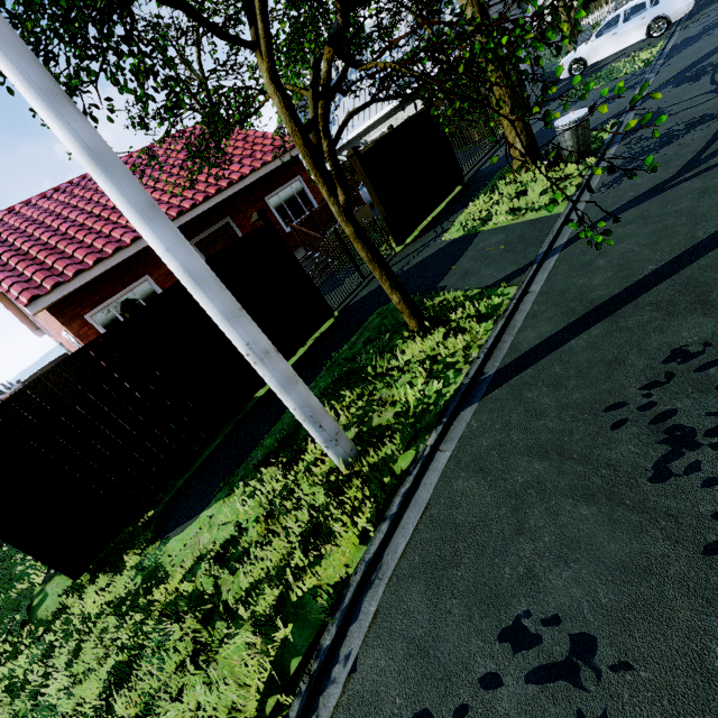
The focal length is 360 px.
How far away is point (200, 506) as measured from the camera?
5.12 metres

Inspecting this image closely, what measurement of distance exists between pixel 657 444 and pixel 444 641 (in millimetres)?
2042

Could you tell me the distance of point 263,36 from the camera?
3.62m

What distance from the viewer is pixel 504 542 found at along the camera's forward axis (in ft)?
8.69

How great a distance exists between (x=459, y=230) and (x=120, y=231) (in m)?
9.15

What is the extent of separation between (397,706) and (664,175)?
294 inches

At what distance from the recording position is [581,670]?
1937mm

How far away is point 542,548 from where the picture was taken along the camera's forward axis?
249 cm

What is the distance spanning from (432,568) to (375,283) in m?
6.70

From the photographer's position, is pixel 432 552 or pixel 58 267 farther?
pixel 58 267

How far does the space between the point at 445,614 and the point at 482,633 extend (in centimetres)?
27

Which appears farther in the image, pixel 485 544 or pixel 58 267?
pixel 58 267

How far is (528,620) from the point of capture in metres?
2.22

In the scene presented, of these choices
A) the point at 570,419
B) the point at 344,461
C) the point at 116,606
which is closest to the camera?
the point at 570,419

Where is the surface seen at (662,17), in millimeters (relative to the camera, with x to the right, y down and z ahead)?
(11399, -12831, 13484)

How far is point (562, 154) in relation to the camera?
7.88m

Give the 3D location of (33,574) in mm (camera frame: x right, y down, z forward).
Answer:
(-5110, 3386, 5629)

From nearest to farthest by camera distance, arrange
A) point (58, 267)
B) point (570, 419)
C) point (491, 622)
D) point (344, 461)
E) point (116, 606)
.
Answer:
1. point (491, 622)
2. point (570, 419)
3. point (344, 461)
4. point (116, 606)
5. point (58, 267)

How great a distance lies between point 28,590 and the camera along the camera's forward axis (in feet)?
18.3

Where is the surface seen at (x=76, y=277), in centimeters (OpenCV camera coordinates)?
(-709, -204, 902)

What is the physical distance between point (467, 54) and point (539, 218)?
512 cm

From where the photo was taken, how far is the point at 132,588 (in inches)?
178

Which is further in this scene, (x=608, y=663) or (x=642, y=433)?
(x=642, y=433)
